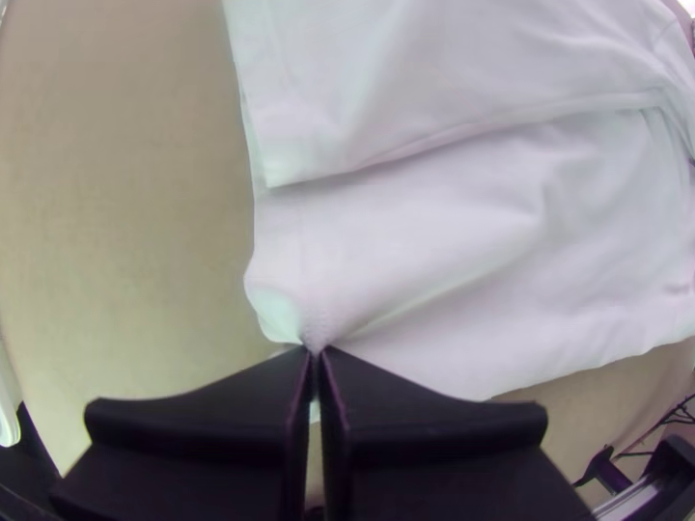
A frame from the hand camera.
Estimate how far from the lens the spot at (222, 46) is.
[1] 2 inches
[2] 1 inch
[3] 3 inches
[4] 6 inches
4
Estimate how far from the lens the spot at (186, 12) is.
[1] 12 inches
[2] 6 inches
2
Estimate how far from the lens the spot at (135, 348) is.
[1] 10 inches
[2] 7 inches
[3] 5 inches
2
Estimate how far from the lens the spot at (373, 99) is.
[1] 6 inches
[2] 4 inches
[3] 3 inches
1
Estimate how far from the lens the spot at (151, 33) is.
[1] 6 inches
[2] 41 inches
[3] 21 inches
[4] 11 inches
1
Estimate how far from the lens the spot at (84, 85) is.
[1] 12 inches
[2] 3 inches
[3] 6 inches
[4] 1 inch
3
